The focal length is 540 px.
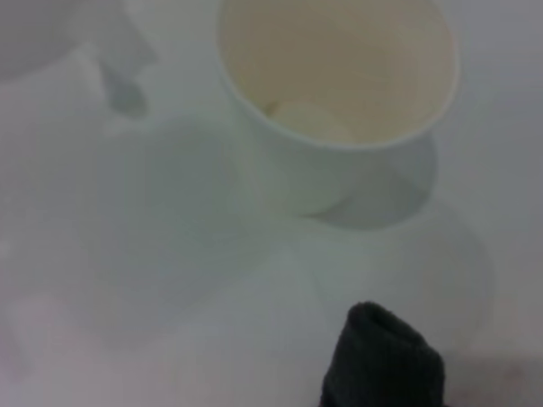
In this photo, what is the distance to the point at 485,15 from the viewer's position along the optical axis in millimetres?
287

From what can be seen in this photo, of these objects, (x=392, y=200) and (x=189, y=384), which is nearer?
(x=189, y=384)

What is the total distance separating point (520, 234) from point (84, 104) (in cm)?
20.2

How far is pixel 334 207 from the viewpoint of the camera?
9.42 inches

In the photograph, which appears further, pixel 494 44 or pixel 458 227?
pixel 494 44

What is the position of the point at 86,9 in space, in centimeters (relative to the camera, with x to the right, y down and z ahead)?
(-8.7, -9.2, 26.0)

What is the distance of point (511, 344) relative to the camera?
22.7 cm

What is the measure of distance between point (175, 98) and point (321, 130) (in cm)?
6.8

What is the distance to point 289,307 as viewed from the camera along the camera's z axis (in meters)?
0.222

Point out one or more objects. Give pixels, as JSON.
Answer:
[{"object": "rag", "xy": [383, 367]}]

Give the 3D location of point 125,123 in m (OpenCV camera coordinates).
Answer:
(-0.065, -0.036, 0.242)

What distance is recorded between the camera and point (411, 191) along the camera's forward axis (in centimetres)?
24.7

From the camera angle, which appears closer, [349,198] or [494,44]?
[349,198]

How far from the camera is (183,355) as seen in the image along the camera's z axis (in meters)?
0.211

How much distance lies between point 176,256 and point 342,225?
72mm

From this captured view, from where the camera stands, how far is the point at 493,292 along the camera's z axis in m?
0.235

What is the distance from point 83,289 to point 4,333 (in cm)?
3.2

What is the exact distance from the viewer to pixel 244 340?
216 mm
